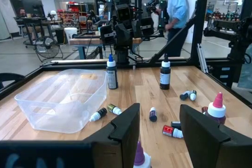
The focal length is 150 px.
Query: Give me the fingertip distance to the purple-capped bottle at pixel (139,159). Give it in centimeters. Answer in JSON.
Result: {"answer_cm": 16.0}
